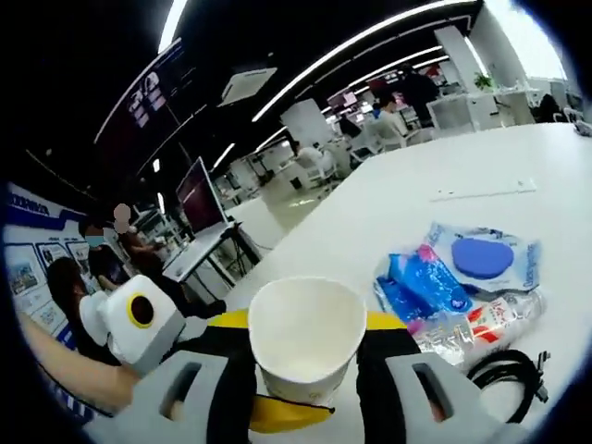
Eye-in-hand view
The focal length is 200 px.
is the spot at pixel [418, 308] more distant from the lens than the spot at pixel [163, 322]
Answer:
Yep
Which is the more distant of the spot at pixel [170, 304] and the spot at pixel [257, 287]?
Answer:
The spot at pixel [257, 287]
How much distance separates the camera from the spot at pixel [405, 296]?
Answer:
229 mm
does the camera sit more than 100 mm from the spot at pixel [427, 322]
Answer:
Yep
Depth to the spot at pixel [226, 87], please.
Answer:
2244 mm
How far off is the spot at pixel [163, 322] from the spot at pixel [257, 287]?
Answer:
380 mm
